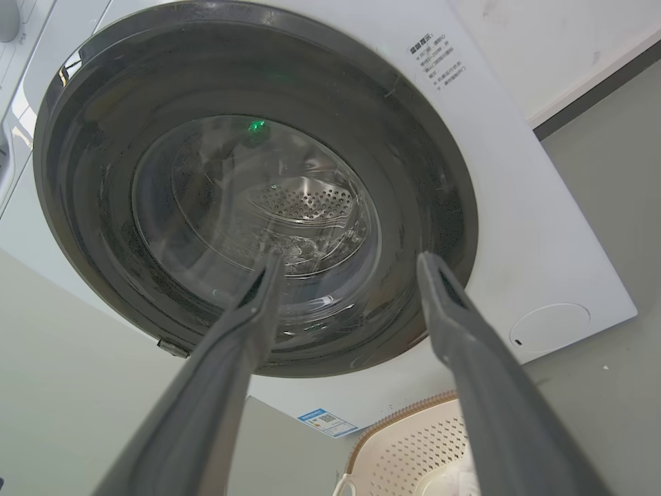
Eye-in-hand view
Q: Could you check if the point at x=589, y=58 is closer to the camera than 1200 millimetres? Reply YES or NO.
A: YES
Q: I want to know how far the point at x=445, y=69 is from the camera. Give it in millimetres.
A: 295
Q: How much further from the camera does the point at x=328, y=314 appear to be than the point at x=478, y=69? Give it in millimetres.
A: 199
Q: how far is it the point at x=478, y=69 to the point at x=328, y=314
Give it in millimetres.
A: 349
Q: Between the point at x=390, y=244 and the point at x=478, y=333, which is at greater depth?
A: point at x=390, y=244
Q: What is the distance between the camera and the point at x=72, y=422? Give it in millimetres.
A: 1115
